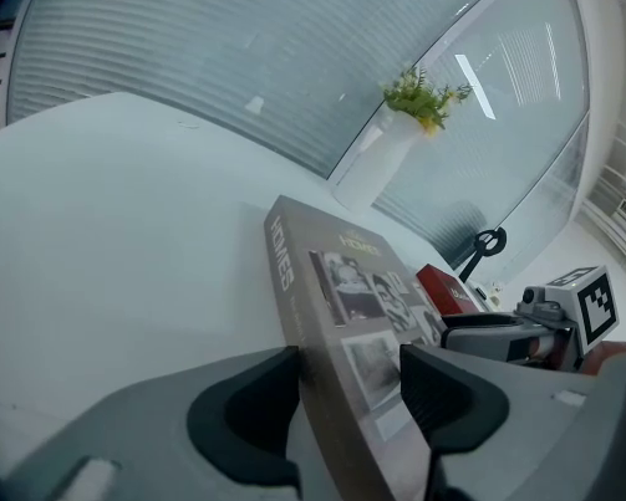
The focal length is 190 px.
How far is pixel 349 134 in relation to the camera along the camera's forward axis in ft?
1.471

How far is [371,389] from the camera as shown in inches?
2.99

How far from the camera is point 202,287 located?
121 millimetres

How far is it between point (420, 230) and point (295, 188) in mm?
652

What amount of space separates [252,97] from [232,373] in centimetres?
49.6

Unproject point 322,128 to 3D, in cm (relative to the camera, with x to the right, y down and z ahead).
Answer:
(1.6, -30.8, 43.0)

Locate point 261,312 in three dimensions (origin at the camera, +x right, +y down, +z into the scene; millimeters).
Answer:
(-38, 45, 133)

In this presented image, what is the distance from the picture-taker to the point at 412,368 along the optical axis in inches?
2.61

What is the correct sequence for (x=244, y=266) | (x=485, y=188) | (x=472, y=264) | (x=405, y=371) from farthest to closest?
(x=472, y=264)
(x=485, y=188)
(x=244, y=266)
(x=405, y=371)

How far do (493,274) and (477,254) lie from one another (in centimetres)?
122.5

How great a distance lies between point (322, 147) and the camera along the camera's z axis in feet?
1.521

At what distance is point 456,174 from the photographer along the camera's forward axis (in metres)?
0.572

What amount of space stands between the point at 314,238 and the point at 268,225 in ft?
0.222

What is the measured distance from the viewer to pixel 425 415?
0.052 meters

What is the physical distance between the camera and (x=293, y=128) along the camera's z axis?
1.377 ft

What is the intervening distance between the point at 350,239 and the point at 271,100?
1.362ft

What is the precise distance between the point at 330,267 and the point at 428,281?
30.0cm

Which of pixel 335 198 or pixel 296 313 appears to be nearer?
pixel 296 313

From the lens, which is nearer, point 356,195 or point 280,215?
point 280,215

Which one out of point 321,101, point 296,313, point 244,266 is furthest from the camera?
point 321,101

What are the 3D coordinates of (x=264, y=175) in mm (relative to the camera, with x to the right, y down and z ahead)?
(-82, -123, 302)

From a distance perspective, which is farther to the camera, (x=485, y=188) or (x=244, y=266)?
(x=485, y=188)

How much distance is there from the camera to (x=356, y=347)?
0.091 metres
